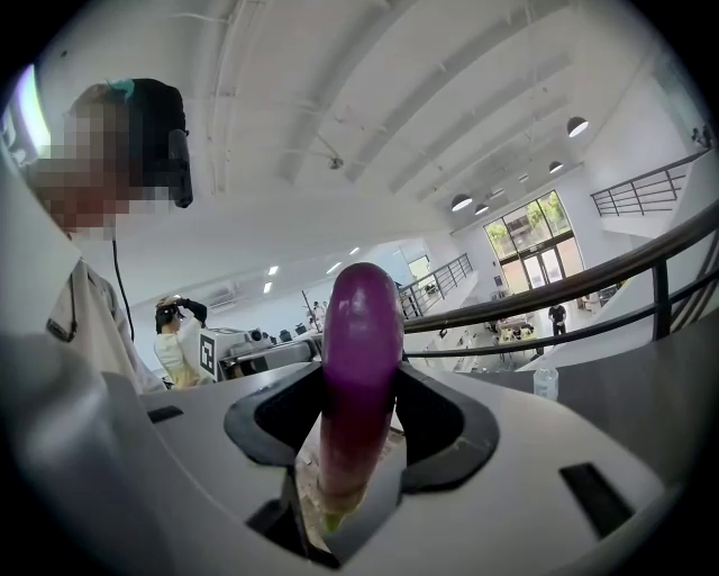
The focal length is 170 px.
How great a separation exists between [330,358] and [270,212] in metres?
2.725

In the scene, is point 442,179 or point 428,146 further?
point 442,179

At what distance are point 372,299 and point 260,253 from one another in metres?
2.423

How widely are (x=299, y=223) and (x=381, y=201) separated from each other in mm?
2229

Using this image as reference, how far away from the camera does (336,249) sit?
290.9 cm

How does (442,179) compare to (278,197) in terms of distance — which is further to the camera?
(442,179)

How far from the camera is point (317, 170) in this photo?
7.990 feet

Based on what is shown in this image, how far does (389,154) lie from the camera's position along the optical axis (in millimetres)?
2654

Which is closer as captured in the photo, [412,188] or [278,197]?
[278,197]

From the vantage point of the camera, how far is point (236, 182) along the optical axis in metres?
1.810

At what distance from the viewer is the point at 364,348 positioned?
0.088m

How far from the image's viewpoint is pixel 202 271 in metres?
1.551

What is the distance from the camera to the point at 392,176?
11.160ft

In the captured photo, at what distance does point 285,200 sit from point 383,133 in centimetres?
186.3

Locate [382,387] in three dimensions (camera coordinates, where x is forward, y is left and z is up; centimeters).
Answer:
(8.9, -1.2, -5.9)

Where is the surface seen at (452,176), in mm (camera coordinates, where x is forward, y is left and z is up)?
(3585, -2303, 2762)

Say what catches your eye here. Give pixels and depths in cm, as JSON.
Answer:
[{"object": "eggplant", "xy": [360, 349], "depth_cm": 8.8}]

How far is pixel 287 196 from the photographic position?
2.404 metres
